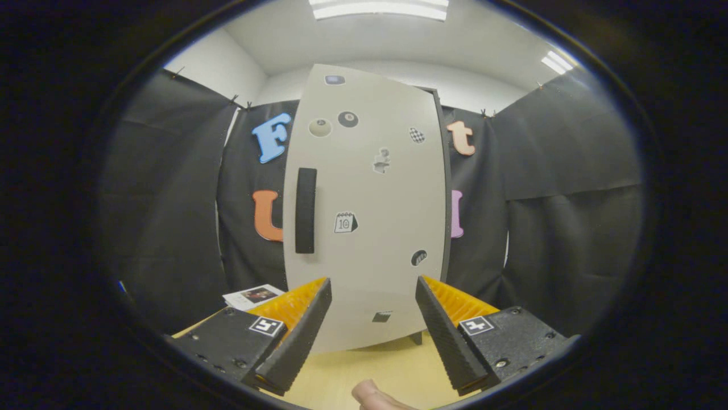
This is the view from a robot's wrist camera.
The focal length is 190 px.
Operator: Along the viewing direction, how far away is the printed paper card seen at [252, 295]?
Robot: 55 centimeters.
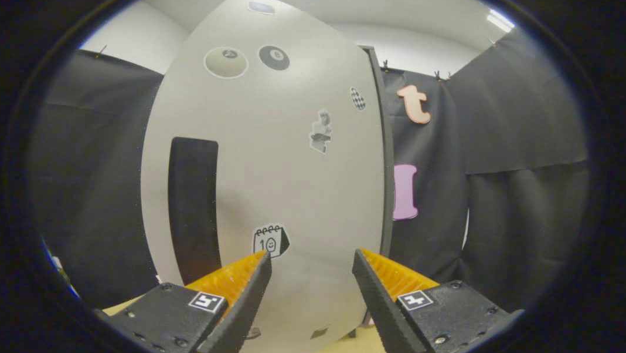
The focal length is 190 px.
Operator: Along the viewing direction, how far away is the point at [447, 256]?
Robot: 68 centimeters.
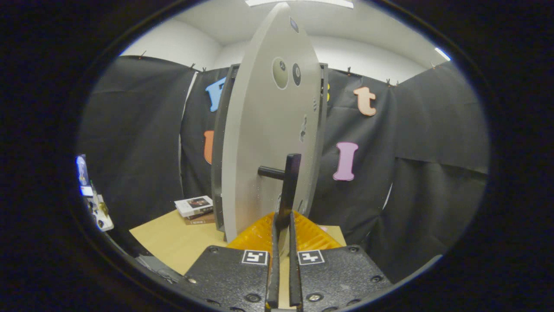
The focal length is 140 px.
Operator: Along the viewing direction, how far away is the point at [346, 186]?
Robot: 87 centimeters.
